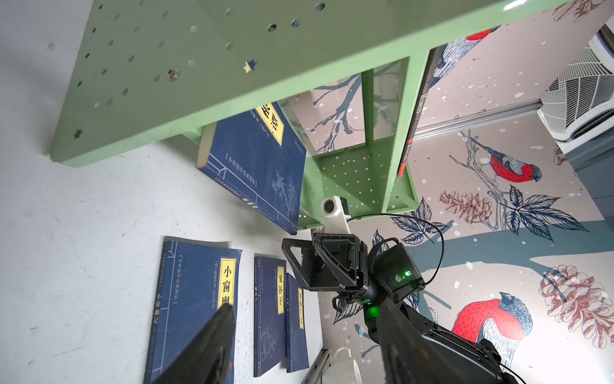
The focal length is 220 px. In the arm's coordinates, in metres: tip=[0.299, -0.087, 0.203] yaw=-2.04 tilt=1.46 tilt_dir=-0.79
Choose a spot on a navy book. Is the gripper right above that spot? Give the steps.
Navy book: at (252, 149)
Going straight down, the gripper lands at: (16, 347)
Gap right in the image ≈ 0.013 m
Gap up in the image ≈ 0.150 m
Image right, in the arm's axes = (cos(yaw), sin(yaw)) = (cos(-2.04), sin(-2.04)) = (-0.452, -0.892)
Image up, in the arm's axes = (-sin(yaw), cos(yaw)) = (0.892, -0.452)
Move = gap right * image right + gap up * image up = 0.013 * (-0.452, -0.892) + 0.150 * (0.892, -0.452) = (0.128, -0.079) m
Goal = tip + move = (0.299, -0.087) + (0.128, -0.079) = (0.427, -0.166) m
Distance to move = sqrt(0.128^2 + (-0.079)^2) = 0.150 m
Lined up (within 0.02 m)? 0.150 >= 0.02, so no
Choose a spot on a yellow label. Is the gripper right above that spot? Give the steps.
Yellow label: at (267, 112)
Going straight down, the gripper lands at: (16, 347)
Gap right in the image ≈ 0.010 m
Gap up in the image ≈ 0.210 m
Image right, in the arm's axes = (cos(yaw), sin(yaw)) = (cos(-2.04), sin(-2.04)) = (-0.452, -0.892)
Image up, in the arm's axes = (-sin(yaw), cos(yaw)) = (0.892, -0.452)
Move = gap right * image right + gap up * image up = 0.010 * (-0.452, -0.892) + 0.210 * (0.892, -0.452) = (0.183, -0.104) m
Goal = tip + move = (0.299, -0.087) + (0.183, -0.104) = (0.482, -0.191) m
Distance to move = sqrt(0.183^2 + (-0.104)^2) = 0.210 m
Lined up (within 0.02 m)? 0.210 >= 0.02, so no
